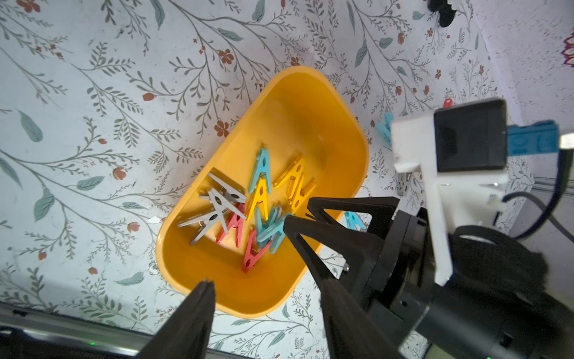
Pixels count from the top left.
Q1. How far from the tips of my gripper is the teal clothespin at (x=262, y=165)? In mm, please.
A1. 165

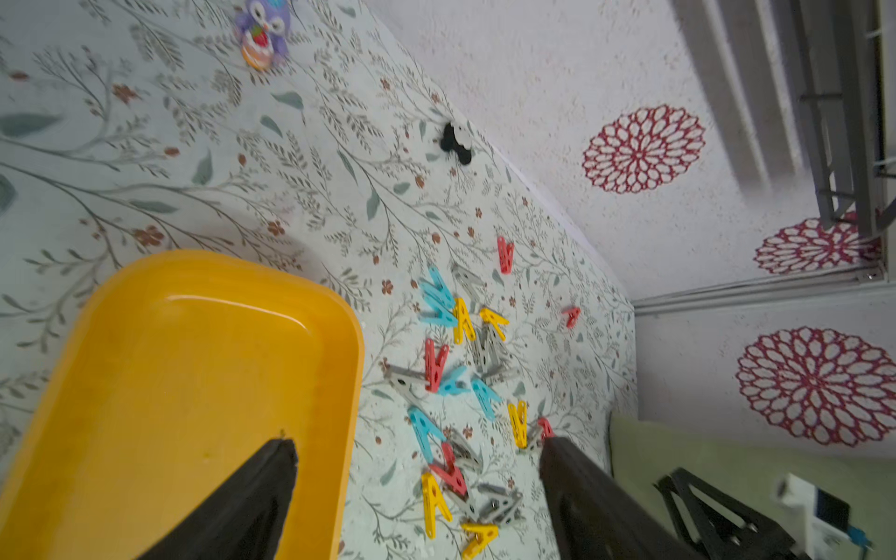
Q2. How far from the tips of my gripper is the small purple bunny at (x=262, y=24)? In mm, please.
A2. 341

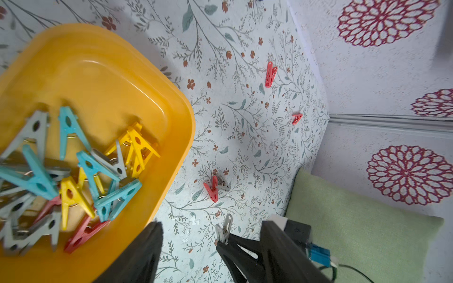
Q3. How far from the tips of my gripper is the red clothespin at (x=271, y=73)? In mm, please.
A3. 401

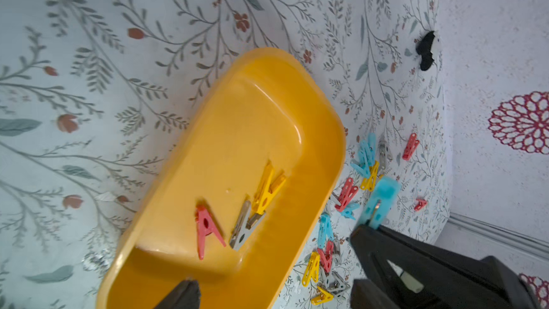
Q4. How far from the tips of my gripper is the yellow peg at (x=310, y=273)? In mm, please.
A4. 290

